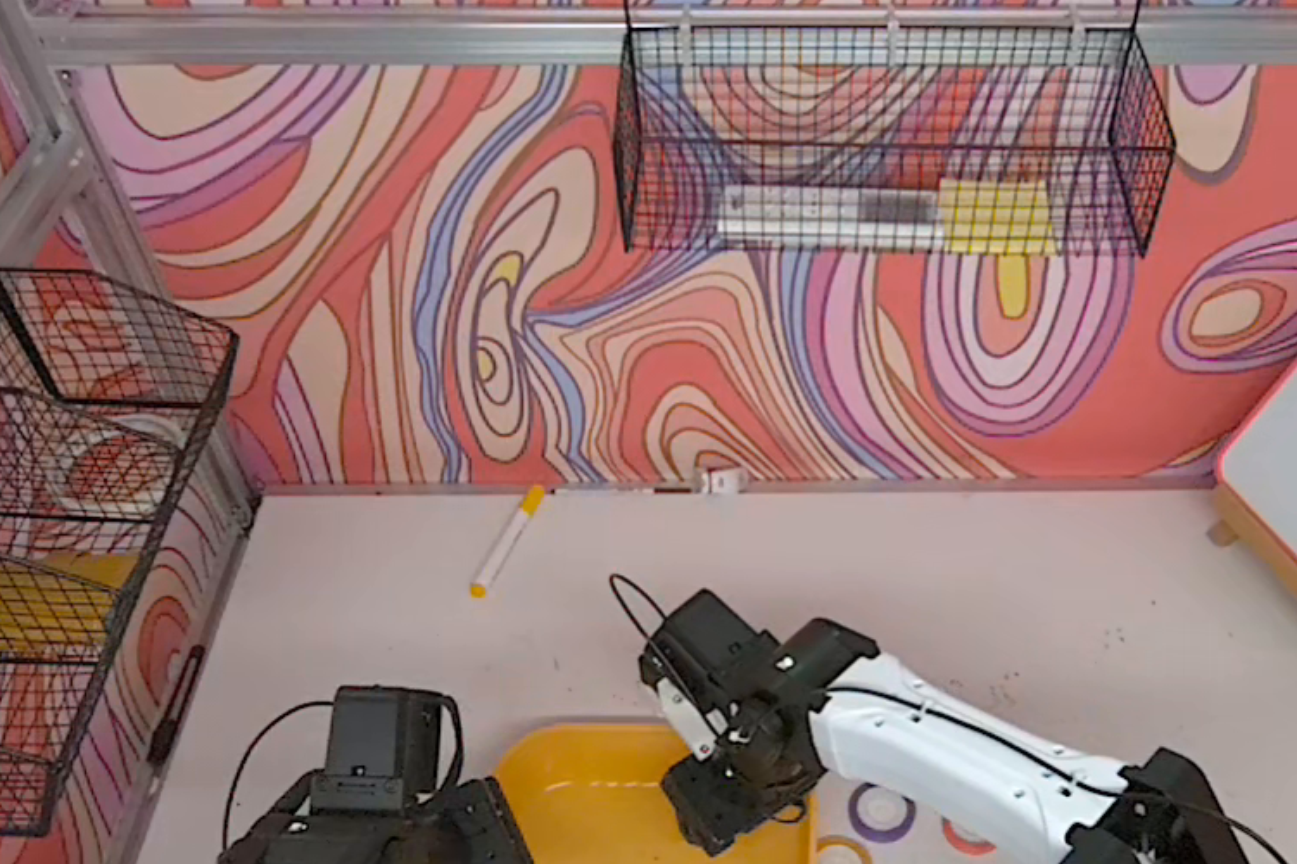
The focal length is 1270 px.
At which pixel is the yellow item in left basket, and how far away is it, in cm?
(40, 603), 72.5 cm
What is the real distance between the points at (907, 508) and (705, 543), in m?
0.209
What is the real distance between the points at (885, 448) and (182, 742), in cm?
68.3
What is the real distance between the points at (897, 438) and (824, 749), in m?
0.575
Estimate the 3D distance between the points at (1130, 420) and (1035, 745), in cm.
64.2
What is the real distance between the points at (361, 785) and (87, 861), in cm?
49.2
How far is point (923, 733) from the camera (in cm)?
67.8
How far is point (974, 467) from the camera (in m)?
1.259
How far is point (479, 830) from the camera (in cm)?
78.8
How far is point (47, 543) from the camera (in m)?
0.944
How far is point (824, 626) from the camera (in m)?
0.762
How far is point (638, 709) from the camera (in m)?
1.069
